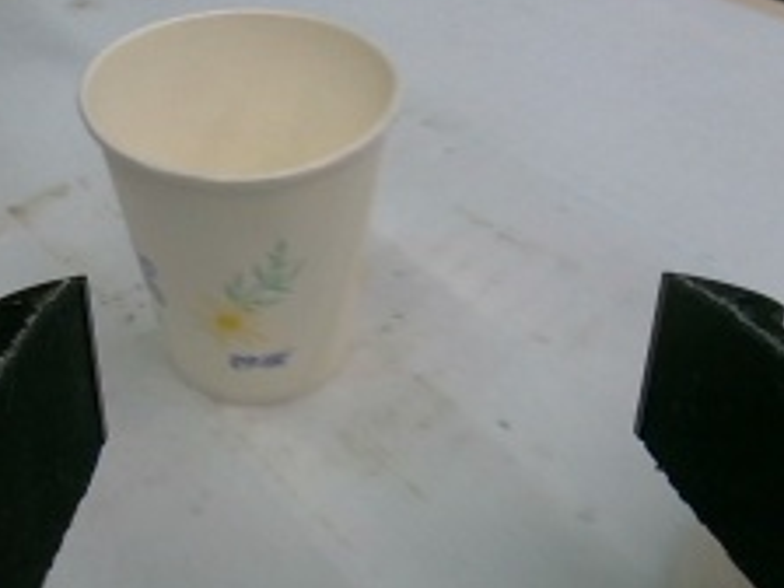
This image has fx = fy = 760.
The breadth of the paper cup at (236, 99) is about 2.2in.
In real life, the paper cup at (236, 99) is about 3.7in long.
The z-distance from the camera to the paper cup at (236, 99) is 7.7in.
